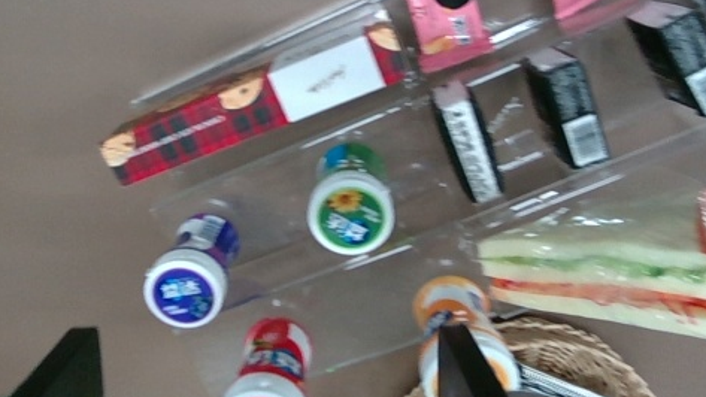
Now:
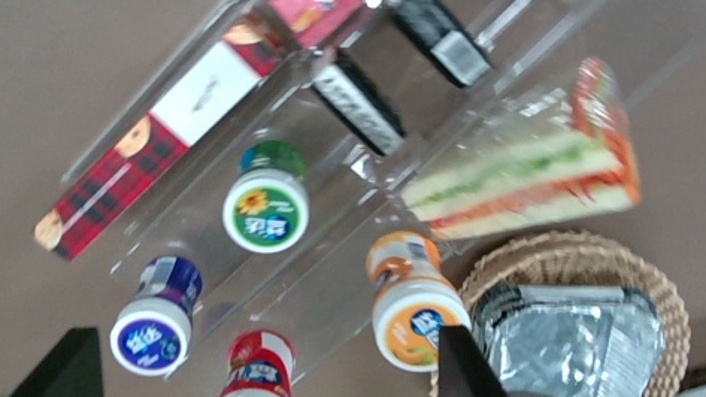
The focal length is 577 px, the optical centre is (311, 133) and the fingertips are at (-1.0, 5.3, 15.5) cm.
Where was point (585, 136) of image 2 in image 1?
out of view
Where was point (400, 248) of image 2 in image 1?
[460, 294]
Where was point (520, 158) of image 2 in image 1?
[631, 258]
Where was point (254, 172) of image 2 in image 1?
[354, 172]
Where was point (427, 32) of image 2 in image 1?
[568, 106]
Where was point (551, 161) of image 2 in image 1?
[666, 273]
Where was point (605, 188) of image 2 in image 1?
out of view
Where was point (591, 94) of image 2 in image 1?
out of view
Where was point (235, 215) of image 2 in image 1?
[322, 206]
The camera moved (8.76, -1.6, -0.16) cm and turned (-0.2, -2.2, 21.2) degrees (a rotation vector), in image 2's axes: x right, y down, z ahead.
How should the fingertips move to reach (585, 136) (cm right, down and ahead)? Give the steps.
Match in image 1: out of view, so can't triangulate
Depth by eye: about 27.5 cm
Right of the camera = (x - centre x) * depth / focal length = (585 - 311) * 27.5 / 577 = 13.1 cm
Down from the camera = (y - centre y) * depth / focal length = (136 - 133) * 27.5 / 577 = 0.1 cm
Offset = (right, down, depth) - fingertips = (13.1, 0.1, 27.5) - (-1.0, 5.3, 15.5) = (14.1, -5.2, 12.0) cm
Between the fingers? no
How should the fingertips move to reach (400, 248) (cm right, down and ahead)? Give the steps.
Match in image 1: (460, 294)
Lens distortion: small
With the camera's turn undone = (460, 294) rotated by (0.2, 2.2, -21.2) degrees = (532, 224)
Shift in x = 532 - 400 = 132 px
Pixels from centre = 532 - 311 = 221 px
Depth = (focal length * move right - pixels from centre * move ahead) / shift = (577 * 8.76 - 221 * (-0.16)) / 132 = (5054.52 - (-35.36)) / 132 = 5089.88 / 132 = 38.6 cm
Right of the camera = (x - centre x) * depth / focal length = (400 - 311) * 38.6 / 577 = 6.0 cm
Down from the camera = (y - centre y) * depth / focal length = (248 - 133) * 38.6 / 577 = 7.7 cm
Offset = (right, down, depth) - fingertips = (6.0, 7.7, 38.6) - (-1.0, 5.3, 15.5) = (7.0, 2.4, 23.1) cm
Between the fingers? no
